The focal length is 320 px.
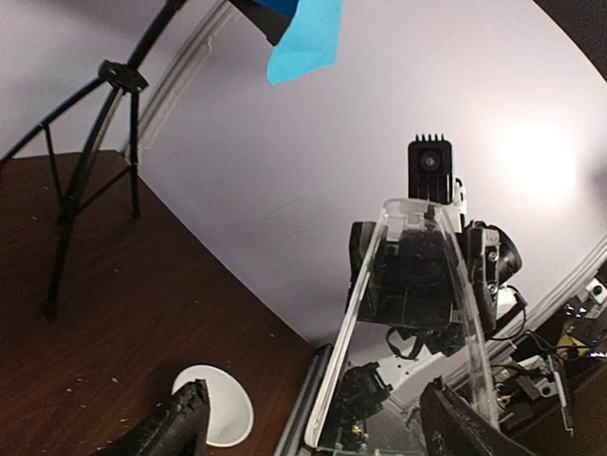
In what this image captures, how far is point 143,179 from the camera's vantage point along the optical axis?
0.764m

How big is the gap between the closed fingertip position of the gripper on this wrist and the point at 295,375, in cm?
54.4

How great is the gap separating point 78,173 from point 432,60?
2.156 ft

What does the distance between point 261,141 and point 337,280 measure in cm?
35.5

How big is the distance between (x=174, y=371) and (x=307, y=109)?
555mm

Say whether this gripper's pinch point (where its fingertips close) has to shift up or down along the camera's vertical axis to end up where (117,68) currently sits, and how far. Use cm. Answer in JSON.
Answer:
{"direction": "up", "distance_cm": 25.9}

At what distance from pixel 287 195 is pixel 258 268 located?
0.188 m

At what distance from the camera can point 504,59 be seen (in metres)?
0.519

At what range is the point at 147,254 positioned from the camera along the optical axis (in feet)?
1.788

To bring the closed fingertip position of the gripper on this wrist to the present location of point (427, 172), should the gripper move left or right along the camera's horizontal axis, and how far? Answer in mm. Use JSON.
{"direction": "right", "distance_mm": 84}

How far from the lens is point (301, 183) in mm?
682

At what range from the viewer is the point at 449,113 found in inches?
22.83

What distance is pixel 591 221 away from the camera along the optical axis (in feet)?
1.787

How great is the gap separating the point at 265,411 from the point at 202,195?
0.508 meters

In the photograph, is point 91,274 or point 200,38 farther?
point 200,38

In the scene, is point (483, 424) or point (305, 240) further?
point (305, 240)

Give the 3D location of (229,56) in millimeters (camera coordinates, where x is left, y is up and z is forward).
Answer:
(194, 418, 642)

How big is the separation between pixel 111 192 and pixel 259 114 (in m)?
0.364

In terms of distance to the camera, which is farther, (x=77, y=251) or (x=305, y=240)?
(x=305, y=240)

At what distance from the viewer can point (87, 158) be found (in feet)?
1.021

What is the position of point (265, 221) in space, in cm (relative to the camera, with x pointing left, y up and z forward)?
(10.8, 3.5, 71.9)

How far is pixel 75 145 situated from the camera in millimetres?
554

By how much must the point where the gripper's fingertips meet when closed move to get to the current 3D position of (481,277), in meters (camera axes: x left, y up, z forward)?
(-0.082, 0.032, 0.048)

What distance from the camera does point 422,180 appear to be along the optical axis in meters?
0.225

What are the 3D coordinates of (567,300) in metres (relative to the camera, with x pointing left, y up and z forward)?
(-0.599, -0.148, 0.575)

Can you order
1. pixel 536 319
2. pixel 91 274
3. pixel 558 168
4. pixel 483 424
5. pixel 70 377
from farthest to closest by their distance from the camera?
pixel 536 319, pixel 558 168, pixel 91 274, pixel 70 377, pixel 483 424

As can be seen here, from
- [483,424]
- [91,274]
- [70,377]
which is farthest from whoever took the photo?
[91,274]
